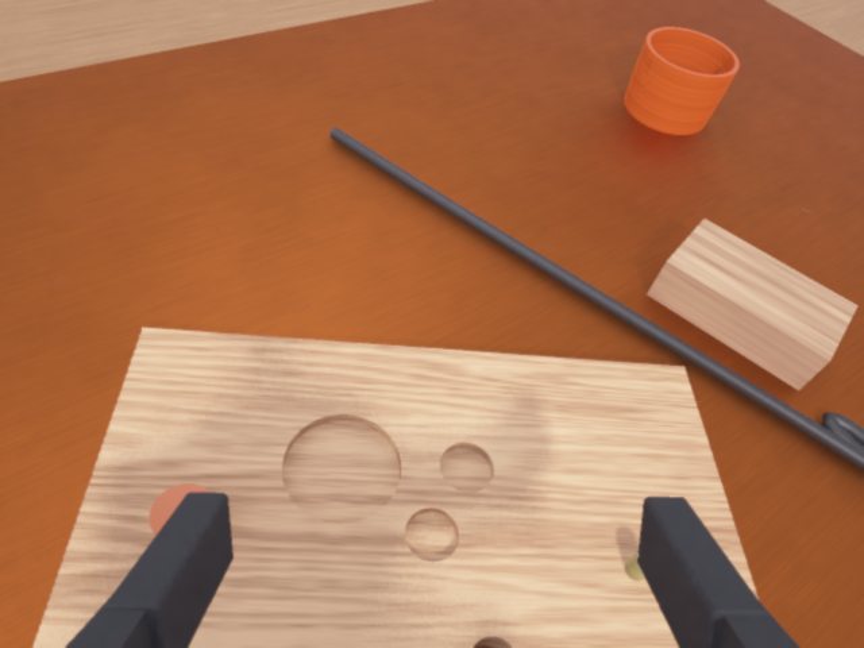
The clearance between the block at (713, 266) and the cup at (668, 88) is 10.6 cm.
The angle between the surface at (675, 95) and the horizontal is 88 deg.
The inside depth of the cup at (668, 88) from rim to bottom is 3.8 cm.
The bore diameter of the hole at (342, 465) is 4.0 cm.
